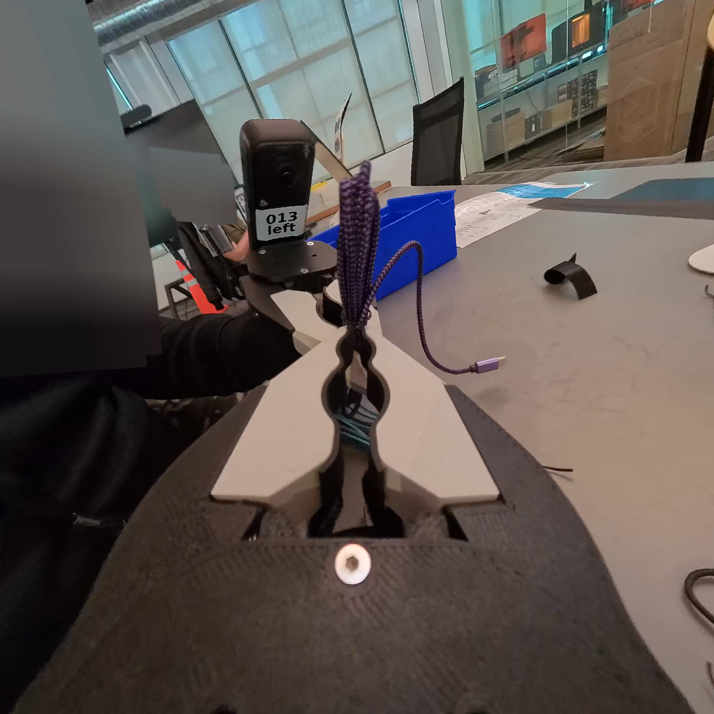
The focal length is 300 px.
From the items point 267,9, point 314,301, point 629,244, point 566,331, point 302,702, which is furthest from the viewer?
point 267,9

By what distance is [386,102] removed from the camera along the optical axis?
4.407m

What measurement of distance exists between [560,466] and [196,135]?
3.978 m

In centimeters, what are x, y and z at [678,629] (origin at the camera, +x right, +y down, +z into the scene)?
(12.9, 11.0, 12.0)

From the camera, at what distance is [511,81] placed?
4095 millimetres

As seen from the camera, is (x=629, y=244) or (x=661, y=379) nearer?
(x=661, y=379)

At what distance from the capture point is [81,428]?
239mm

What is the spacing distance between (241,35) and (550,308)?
552.7cm

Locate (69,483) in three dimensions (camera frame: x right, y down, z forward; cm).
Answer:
(-19.9, 8.8, 20.7)

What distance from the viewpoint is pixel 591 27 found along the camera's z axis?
3.773m

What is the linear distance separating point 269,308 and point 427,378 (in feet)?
0.432

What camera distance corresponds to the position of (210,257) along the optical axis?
2.211 metres

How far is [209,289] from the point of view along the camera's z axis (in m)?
2.451

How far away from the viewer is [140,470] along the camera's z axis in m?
0.260

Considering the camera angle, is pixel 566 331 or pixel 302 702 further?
pixel 566 331

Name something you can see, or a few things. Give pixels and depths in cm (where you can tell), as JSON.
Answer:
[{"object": "curled black strap", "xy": [569, 276], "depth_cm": 30.9}, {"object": "plug", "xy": [487, 364], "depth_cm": 24.5}, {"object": "teal braided cable", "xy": [355, 428]}]

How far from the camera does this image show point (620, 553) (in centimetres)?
14.5

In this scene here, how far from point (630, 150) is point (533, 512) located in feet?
12.610
